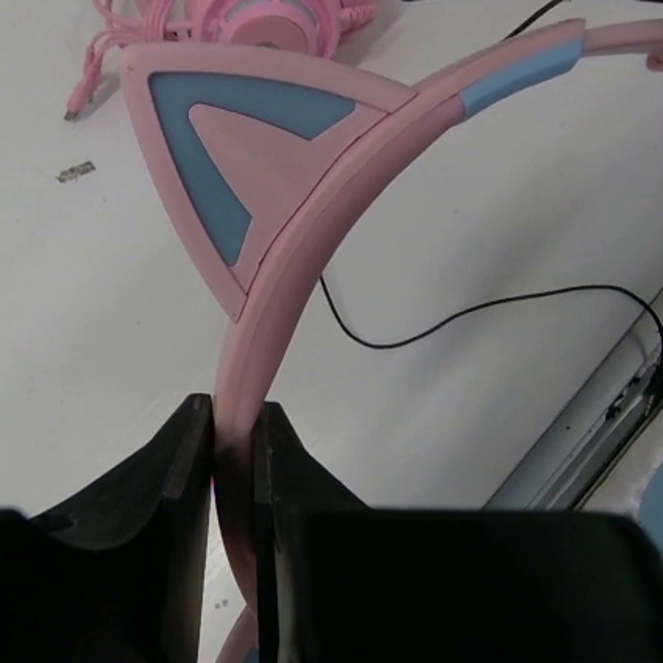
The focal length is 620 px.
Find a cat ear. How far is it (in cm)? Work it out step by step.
Position in the image: (244, 127)
Endpoints: (127, 48), (309, 193)
Span in pixels = √((309 - 127)² + (193 - 48)²) = 233 px
Physical span ≈ 4.0 cm
Distance from the camera = focal length × physical span / span in pixels = 620 × 4.0 / 233 = 10.6 cm
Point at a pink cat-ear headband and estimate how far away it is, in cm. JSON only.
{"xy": [270, 148], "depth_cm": 11.0}
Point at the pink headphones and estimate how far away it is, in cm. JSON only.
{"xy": [298, 8], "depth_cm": 38.5}
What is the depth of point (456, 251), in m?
0.42
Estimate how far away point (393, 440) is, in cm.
40.5
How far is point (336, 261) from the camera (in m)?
0.43
